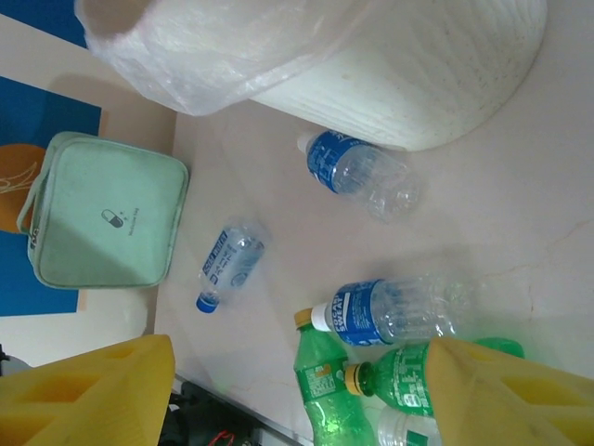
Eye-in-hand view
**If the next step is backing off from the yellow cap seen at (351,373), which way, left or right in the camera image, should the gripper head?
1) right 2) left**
2)

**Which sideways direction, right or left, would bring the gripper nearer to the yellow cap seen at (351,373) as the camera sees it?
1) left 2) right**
2)

